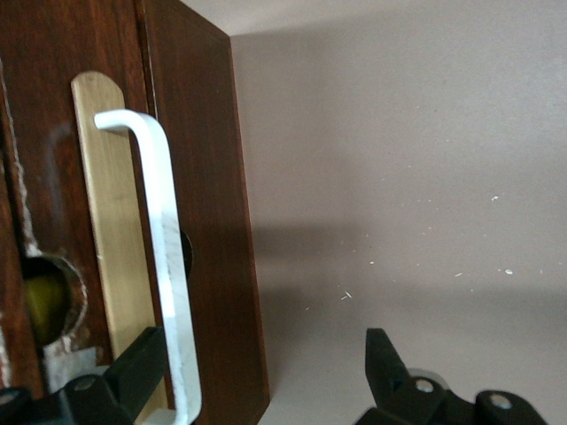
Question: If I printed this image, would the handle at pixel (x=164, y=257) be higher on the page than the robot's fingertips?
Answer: yes

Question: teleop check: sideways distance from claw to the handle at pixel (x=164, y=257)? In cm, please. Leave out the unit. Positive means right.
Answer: -4.6

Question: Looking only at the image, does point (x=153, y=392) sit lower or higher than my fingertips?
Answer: lower

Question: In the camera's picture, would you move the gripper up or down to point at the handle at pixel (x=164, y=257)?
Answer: up

